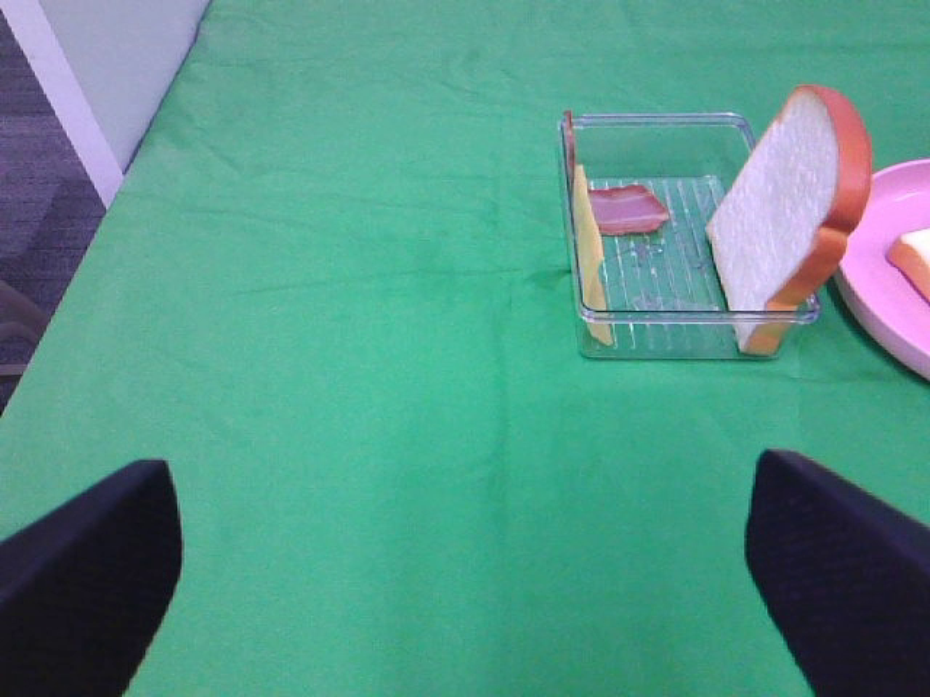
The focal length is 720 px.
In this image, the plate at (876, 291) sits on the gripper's right.
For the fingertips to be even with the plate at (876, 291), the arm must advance 13.0 in.
